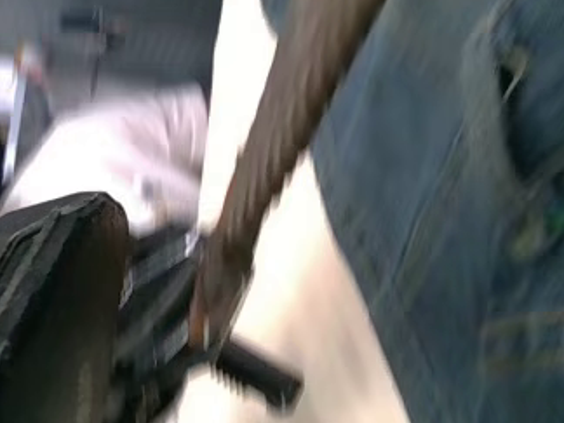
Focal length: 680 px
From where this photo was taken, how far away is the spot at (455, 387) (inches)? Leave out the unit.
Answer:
7.7
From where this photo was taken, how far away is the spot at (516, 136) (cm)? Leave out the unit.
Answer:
16.9
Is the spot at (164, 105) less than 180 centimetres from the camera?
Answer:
Yes.
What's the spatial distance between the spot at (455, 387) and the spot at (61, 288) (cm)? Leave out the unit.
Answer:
15.0
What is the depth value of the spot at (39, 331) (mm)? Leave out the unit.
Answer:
67
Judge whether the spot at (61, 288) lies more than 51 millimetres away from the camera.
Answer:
Yes.
